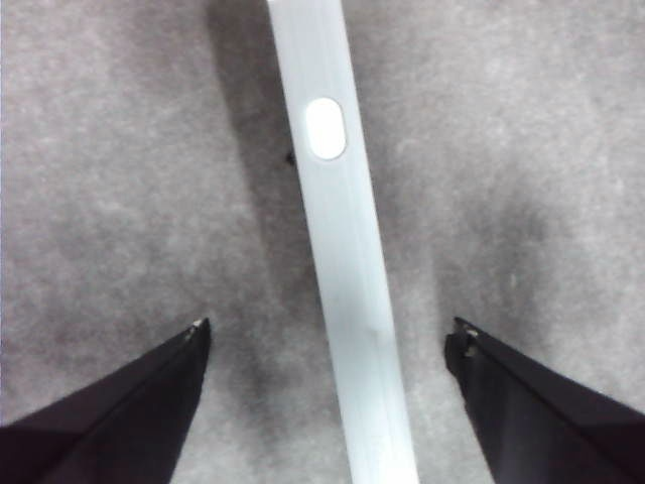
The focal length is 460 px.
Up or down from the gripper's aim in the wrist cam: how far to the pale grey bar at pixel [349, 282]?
1.8 cm up

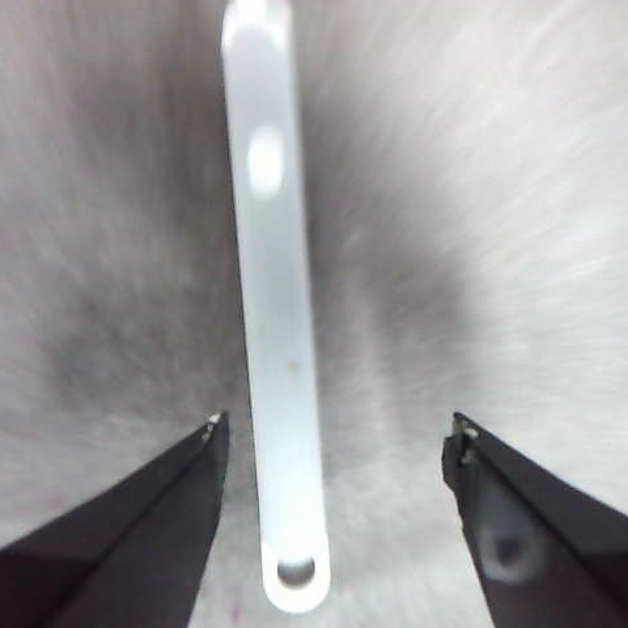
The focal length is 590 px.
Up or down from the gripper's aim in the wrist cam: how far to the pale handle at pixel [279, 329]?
0.8 cm up

